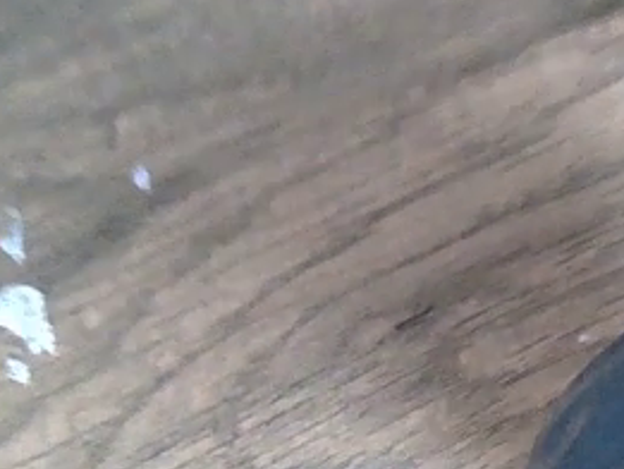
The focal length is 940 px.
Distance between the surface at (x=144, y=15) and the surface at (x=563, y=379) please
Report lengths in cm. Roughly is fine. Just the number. 10
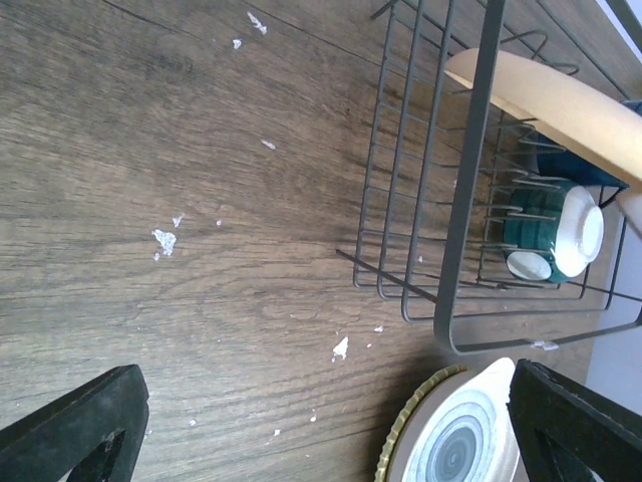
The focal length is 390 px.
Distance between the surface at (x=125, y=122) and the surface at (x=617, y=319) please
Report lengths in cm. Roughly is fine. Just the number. 85
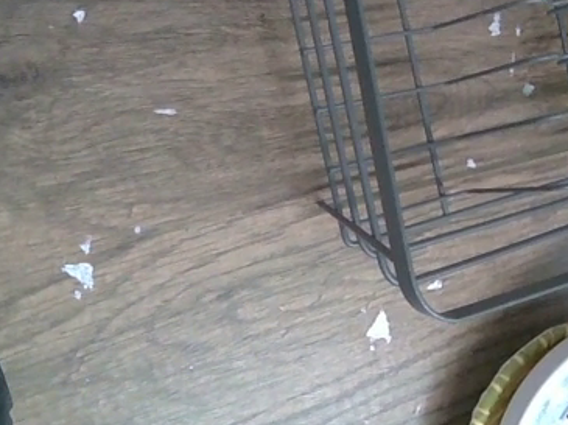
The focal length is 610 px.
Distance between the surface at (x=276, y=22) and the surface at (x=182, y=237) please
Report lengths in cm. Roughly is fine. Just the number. 12
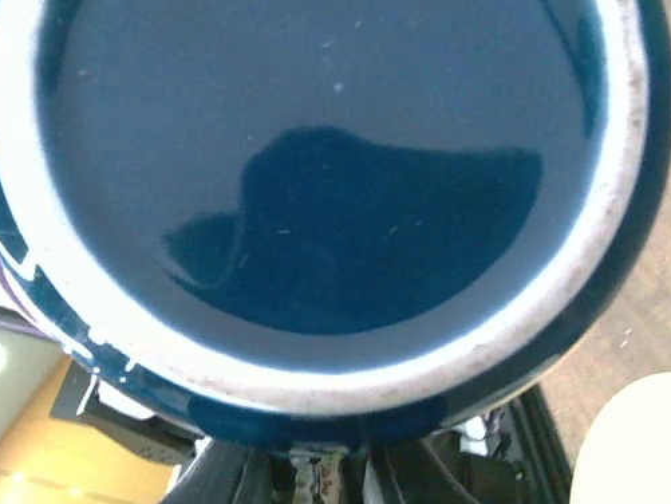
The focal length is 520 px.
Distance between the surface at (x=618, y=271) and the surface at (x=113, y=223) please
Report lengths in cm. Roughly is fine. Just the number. 7
